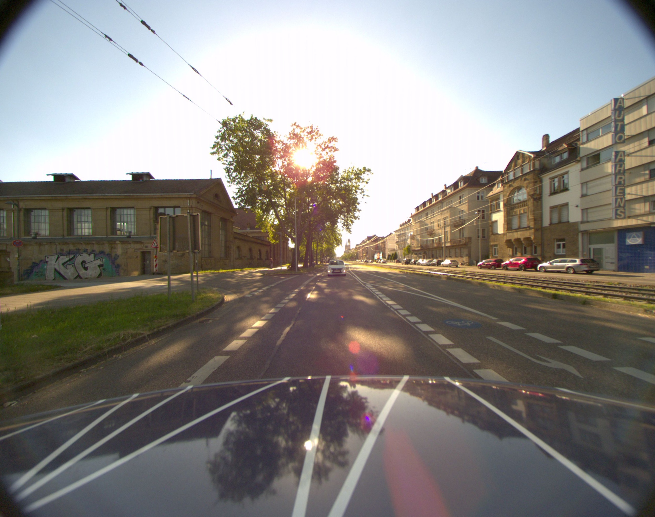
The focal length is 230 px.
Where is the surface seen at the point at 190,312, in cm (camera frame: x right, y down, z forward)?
(-407, 150, 675)

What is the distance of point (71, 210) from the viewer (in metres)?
24.1

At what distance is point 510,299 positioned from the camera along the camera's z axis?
8148 millimetres

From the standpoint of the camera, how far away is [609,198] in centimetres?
2191

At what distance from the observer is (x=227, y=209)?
2976 cm

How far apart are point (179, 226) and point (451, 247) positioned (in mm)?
54664

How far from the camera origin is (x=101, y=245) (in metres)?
19.3

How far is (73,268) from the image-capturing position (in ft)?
63.8

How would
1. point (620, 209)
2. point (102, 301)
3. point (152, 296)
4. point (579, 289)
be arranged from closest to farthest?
1. point (102, 301)
2. point (152, 296)
3. point (579, 289)
4. point (620, 209)

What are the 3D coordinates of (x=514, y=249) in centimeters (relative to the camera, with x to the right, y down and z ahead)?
(2716, -170, 3357)

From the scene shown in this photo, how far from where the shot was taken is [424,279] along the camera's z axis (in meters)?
15.6

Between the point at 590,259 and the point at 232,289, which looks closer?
the point at 232,289

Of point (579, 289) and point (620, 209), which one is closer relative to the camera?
point (579, 289)

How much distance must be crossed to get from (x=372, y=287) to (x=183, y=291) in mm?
9332

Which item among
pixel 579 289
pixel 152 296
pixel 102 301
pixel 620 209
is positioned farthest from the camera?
pixel 620 209

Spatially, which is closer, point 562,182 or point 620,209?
point 620,209

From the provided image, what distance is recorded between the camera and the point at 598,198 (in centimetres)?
2282

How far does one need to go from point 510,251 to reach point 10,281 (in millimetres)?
47517

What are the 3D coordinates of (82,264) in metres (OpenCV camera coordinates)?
(-20.75, 0.31, 19.40)

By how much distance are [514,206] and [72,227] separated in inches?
2119

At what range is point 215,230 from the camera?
2758cm

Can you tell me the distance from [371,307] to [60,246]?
2699 centimetres

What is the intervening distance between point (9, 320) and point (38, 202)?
29935 millimetres
